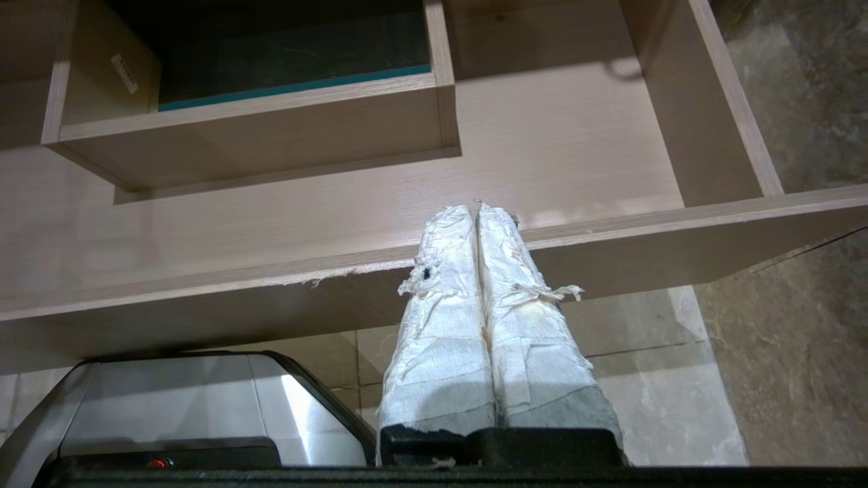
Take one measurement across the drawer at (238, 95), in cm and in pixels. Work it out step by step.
Physical span ≈ 41.9 cm
Edge pixels: (51, 95), (453, 95)
Span in the image = 453 - 51 = 402 px
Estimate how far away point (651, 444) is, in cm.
65.1
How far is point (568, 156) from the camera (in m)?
0.522
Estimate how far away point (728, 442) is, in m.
0.649
